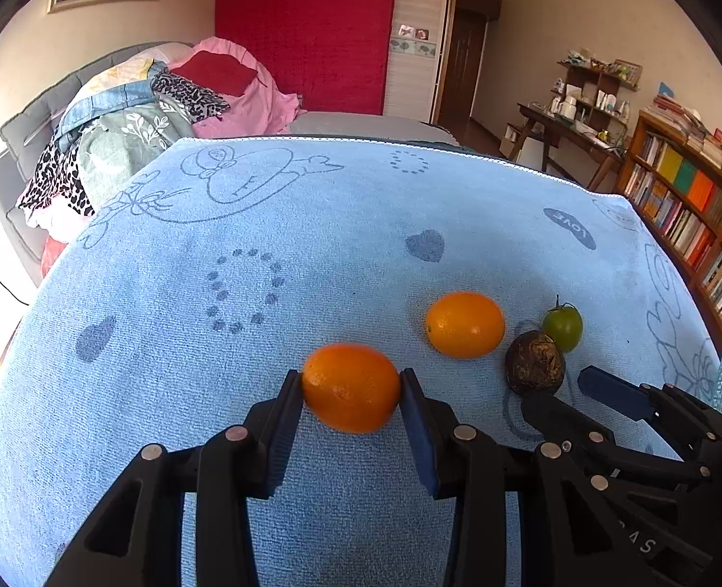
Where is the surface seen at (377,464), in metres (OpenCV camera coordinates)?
(0.008, 0.074, 0.113)

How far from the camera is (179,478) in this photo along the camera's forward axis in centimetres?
5.8

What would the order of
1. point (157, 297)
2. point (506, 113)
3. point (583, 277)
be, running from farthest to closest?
point (506, 113) > point (583, 277) > point (157, 297)

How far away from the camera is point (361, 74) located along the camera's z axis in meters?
2.258

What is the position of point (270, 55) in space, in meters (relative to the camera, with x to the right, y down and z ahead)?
(-0.858, -2.339, 2.082)

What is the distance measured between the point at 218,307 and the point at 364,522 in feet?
0.446

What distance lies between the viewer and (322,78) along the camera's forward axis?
89.65 inches

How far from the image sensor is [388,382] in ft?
0.360

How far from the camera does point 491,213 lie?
26.5cm

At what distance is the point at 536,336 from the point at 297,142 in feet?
1.111

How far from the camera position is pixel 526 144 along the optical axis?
2.194m

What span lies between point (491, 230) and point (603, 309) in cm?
12.9

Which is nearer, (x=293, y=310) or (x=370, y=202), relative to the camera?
(x=293, y=310)

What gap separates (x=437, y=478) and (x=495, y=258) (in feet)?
0.624

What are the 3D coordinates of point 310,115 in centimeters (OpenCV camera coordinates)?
(-34.4, -125.2, 177.9)

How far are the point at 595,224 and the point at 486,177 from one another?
168 mm

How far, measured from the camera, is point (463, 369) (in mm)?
150

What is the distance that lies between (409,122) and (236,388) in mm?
2197

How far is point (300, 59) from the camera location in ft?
6.986

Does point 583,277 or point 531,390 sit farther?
point 583,277

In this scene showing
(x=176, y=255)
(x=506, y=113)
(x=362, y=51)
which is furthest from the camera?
(x=506, y=113)

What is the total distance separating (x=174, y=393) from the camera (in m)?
0.118

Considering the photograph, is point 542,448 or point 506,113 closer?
point 542,448
